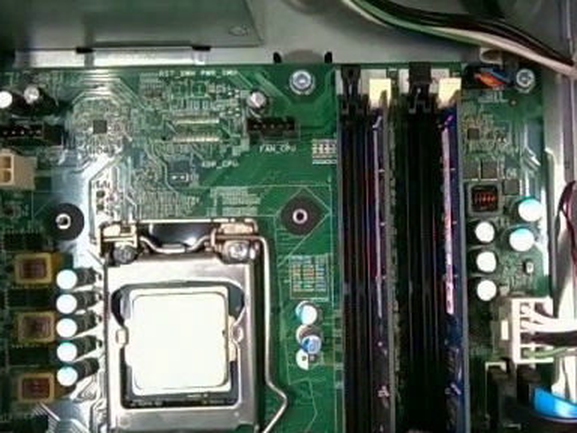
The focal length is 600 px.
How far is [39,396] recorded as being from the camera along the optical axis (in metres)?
0.189

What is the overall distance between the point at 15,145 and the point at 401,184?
0.404ft

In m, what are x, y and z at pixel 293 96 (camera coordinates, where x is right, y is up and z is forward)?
(0.002, 0.039, 0.195)

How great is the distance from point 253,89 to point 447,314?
92mm

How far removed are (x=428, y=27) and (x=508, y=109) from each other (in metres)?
0.037

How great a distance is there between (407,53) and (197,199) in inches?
3.36

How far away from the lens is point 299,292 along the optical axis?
0.191m

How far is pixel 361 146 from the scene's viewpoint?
7.39 inches

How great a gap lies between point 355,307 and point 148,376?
67 mm

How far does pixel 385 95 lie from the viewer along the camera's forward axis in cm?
17.2

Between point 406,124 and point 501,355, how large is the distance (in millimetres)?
78

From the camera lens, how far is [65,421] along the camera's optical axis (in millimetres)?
194

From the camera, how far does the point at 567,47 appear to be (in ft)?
0.636

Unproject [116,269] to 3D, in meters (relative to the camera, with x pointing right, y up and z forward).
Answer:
(-0.053, -0.017, 0.191)

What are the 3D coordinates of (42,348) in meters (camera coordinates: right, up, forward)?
(-0.077, -0.041, 0.195)

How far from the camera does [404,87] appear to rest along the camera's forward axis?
0.189m

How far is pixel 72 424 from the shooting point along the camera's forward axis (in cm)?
19.4

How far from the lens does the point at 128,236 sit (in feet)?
0.634
